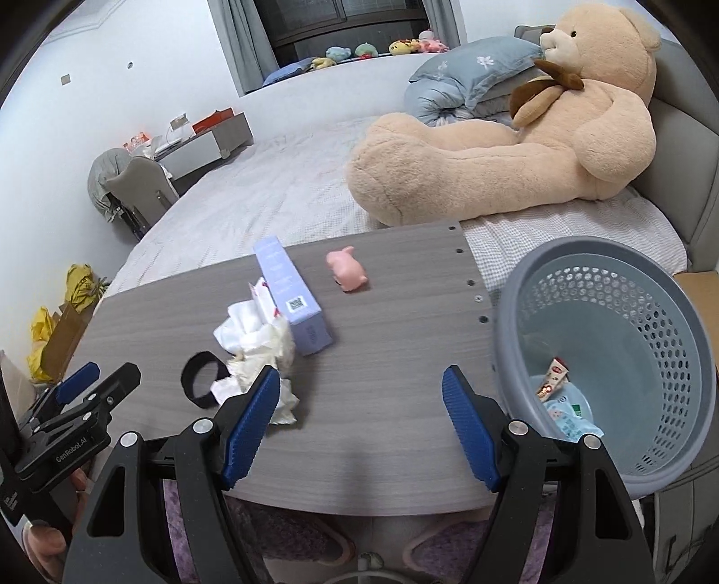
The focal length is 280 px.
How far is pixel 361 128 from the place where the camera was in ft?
3.903

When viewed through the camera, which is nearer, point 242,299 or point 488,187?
point 242,299

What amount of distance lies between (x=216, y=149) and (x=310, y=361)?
5.065ft

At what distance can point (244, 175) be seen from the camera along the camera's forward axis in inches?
40.84

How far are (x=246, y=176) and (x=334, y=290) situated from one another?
1.025 m

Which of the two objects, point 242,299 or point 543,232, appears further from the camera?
point 543,232

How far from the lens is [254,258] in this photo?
14.68 inches

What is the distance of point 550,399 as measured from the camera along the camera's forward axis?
1.104 ft

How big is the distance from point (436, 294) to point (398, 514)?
0.638 ft

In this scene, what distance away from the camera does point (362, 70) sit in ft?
3.903

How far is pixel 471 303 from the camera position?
0.242 m

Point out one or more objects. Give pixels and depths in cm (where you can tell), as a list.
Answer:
- purple box (292, 297): 23.1 cm
- grey basket (638, 324)

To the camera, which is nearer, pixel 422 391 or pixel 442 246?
pixel 422 391

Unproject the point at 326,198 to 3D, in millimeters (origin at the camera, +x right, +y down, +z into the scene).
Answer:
(-90, -283, 676)

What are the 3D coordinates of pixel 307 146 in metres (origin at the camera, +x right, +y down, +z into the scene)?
(-0.252, -0.756, 1.129)

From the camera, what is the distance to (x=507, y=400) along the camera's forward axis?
16.7 cm

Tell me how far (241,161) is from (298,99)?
568 millimetres

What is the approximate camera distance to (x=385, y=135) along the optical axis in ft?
1.254
